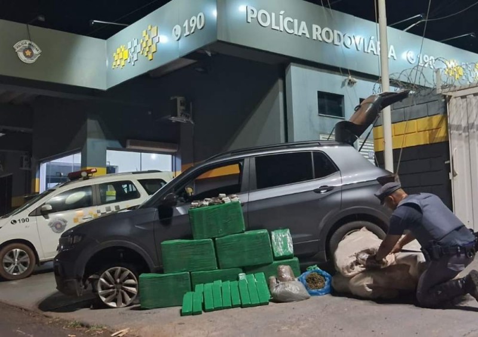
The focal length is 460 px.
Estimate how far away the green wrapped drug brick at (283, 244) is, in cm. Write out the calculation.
Edges: (280, 229), (284, 258)
Physical size ≈ 36.6 cm
Size in the image = √((284 - 280)² + (258 - 229)²) = 29 px
Depth = focal length · physical size / size in the image = 460 · 36.6 / 29 = 580.6 cm
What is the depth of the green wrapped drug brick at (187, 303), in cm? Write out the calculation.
Edges: (187, 291), (186, 315)
Physical size ≈ 26.6 cm
Size in the image = √((187 - 186)² + (315 - 291)²) = 24 px
Depth = focal length · physical size / size in the image = 460 · 26.6 / 24 = 509.8 cm
